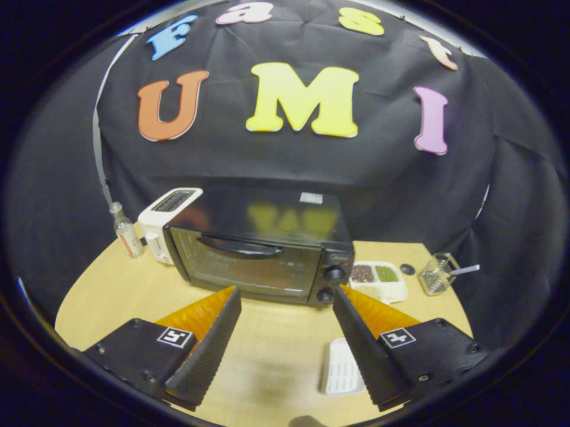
Q: how far between the spot at pixel 275,351 and the pale wooden table at 272,350
A: approx. 6mm
Q: i need the depth for the pale wooden table at 272,350
A: approx. 256mm
Q: Please give distance of the spot at pixel 266,97 from the spot at pixel 384,229.
A: approx. 679mm
Q: Depth to the spot at pixel 168,124, please.
A: approx. 501mm
Q: Using depth, how far is the spot at pixel 293,85 from the spot at pixel 168,124?
A: approx. 444mm
Q: Give me the range from the camera to the spot at pixel 275,351.
A: approx. 253mm
